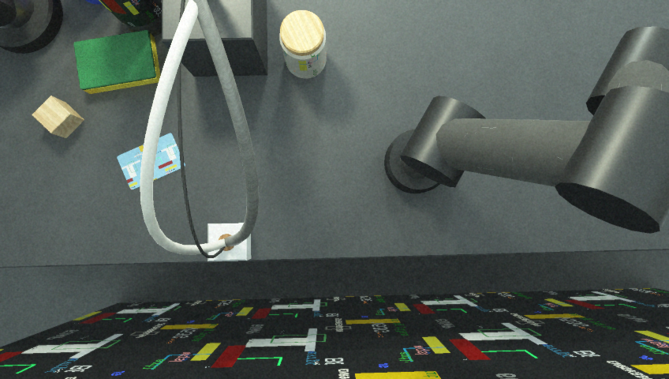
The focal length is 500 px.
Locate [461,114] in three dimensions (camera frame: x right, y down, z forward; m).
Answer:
(0.130, -0.077, 0.512)

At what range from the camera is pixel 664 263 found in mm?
1366

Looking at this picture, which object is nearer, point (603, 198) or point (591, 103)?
point (603, 198)

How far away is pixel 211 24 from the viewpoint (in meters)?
0.448

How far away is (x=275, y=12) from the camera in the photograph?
74.6cm

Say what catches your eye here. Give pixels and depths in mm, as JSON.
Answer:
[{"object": "sponge", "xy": [117, 61], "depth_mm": 710}, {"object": "card", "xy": [162, 163], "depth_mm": 728}, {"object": "block", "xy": [57, 117], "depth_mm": 690}, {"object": "jar", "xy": [303, 43], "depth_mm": 630}]

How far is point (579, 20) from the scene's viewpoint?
0.750 meters

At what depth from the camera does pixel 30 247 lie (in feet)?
2.357

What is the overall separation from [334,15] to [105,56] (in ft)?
1.098

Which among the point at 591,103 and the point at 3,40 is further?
the point at 3,40

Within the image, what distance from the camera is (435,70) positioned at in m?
0.743

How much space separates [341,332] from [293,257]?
0.254 meters

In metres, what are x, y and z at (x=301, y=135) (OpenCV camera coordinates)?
(-0.048, -0.079, 0.734)

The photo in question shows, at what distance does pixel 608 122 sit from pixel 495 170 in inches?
4.83

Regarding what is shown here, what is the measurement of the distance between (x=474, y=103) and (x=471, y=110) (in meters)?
0.242

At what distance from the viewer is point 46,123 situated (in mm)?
689

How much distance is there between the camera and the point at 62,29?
0.741 m

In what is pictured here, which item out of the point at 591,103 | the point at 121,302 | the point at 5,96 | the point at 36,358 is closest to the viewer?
the point at 591,103
